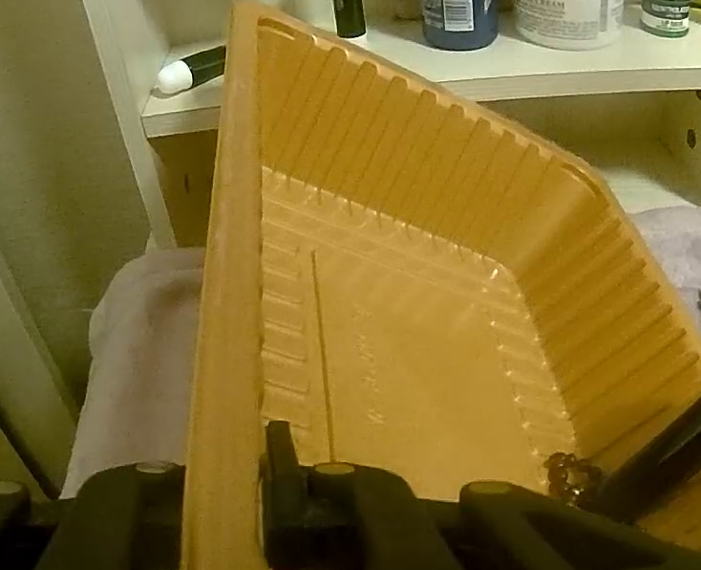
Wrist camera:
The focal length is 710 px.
Which is closest to the camera between the black tube at (689,436) and the ribbed orange plastic tray at (410,327)? Answer in a sentence. -> Measured from the camera, the closer of the black tube at (689,436) and the ribbed orange plastic tray at (410,327) is the black tube.
Along the viewing direction, how far away is pixel (371,309)? Tell me briefly. -> From the lens, pixel (371,309) is about 0.275 m away.
Is pixel (294,284) nearer to the camera than pixel (132,407), or the other way round? Answer in a sentence. -> The nearer to the camera, of pixel (132,407) and pixel (294,284), is pixel (294,284).
Estimate the camera's range to pixel (21,194). Answer in a sentence. -> In this image, the depth of pixel (21,194) is roughly 0.473 m.
Given pixel (601,449) and pixel (570,39), return the one closer to the camera. Answer in a sentence. -> When pixel (601,449) and pixel (570,39) are compared by distance to the camera, the closer is pixel (601,449).
How far into the scene is pixel (35,141), counting from the camera? Tell me briefly. -> The depth of pixel (35,141) is 0.446 m.
What is the true 3D distance from the ribbed orange plastic tray at (410,327) to pixel (132,407)? Answer in a sentence. -> From the ribbed orange plastic tray at (410,327) to pixel (132,407) it is 0.140 m.
